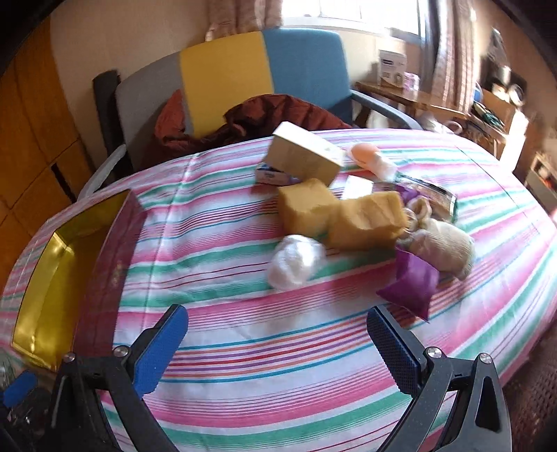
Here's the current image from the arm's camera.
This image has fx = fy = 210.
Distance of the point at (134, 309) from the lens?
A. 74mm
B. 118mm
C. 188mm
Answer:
C.
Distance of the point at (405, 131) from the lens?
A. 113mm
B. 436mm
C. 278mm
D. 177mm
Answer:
B.
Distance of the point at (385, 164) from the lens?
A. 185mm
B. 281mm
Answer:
B.
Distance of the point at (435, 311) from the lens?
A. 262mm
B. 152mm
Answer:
B.
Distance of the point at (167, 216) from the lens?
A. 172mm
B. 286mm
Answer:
B.
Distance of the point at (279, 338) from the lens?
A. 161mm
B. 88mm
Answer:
A.
